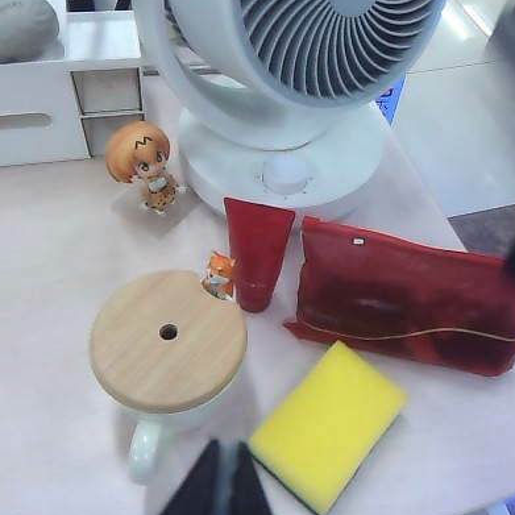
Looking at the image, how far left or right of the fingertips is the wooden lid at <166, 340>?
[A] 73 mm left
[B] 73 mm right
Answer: A
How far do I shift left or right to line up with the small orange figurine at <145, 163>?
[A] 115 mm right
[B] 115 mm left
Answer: B
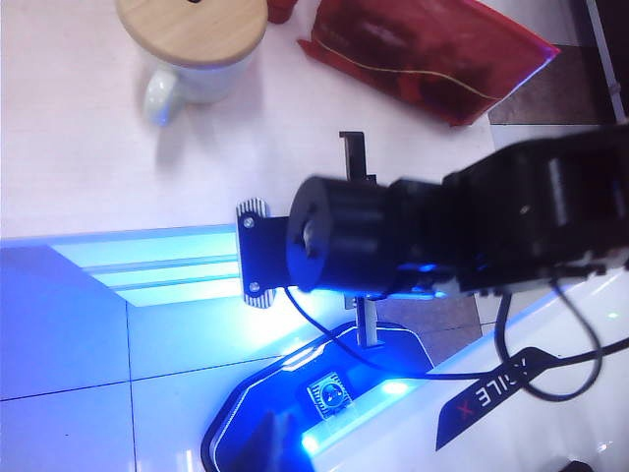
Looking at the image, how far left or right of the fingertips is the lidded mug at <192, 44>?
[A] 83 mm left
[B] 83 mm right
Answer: A
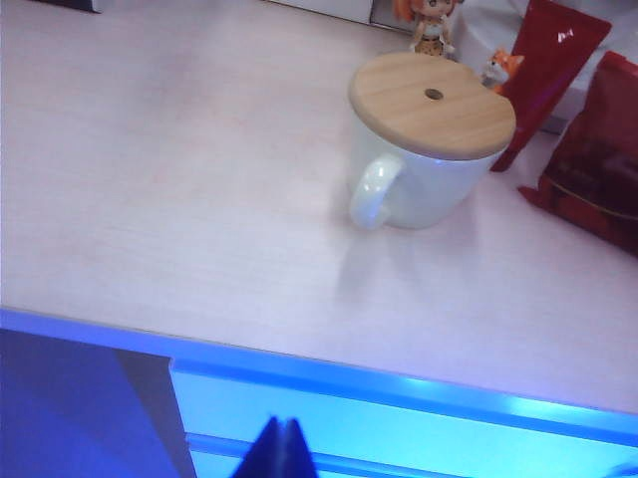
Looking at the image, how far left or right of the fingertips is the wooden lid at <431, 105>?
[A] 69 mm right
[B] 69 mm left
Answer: A
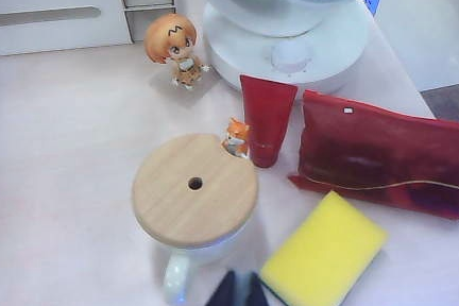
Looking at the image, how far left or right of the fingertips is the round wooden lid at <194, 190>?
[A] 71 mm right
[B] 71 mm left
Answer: B
